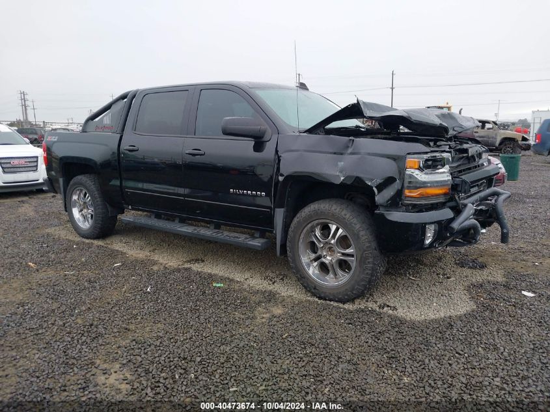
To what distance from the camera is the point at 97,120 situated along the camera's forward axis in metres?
5.39

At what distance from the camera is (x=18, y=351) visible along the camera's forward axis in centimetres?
277

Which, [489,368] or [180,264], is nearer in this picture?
[489,368]

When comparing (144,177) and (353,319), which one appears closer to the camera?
(353,319)

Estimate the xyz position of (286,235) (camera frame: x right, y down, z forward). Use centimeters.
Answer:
(10, 27, 376)

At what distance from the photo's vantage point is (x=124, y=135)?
486cm

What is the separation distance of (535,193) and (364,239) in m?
7.26

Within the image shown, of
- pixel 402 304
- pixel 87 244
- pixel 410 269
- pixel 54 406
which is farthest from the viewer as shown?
pixel 87 244

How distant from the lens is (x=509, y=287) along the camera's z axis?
3715 mm

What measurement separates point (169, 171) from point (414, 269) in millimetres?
2768

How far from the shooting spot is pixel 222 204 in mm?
4078

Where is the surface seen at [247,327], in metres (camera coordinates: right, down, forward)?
(-0.21, 0.90, 3.06)

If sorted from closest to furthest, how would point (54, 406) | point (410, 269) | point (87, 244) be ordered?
point (54, 406)
point (410, 269)
point (87, 244)

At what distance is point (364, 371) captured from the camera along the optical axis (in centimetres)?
251

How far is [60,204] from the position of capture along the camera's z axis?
8.05 m

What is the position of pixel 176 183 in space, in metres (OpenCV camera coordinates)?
(-1.05, -0.24, 4.38)

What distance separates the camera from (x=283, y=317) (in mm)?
3225

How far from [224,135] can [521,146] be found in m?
17.8

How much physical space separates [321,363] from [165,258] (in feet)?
8.67

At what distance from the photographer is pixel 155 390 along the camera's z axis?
2357 millimetres

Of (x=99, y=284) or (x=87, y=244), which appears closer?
(x=99, y=284)

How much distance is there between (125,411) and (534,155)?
2200cm

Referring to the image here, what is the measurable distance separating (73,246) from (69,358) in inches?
112
